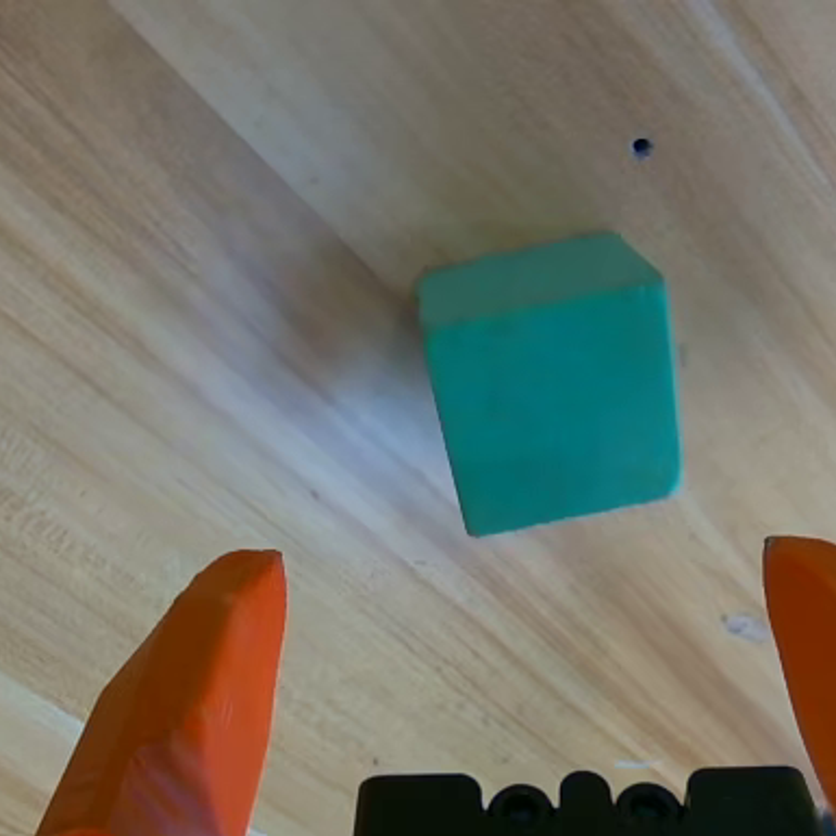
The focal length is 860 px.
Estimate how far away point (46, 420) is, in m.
0.182
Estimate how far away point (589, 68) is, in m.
0.155
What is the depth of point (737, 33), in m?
0.154
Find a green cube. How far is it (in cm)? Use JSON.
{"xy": [548, 381], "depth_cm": 14.2}
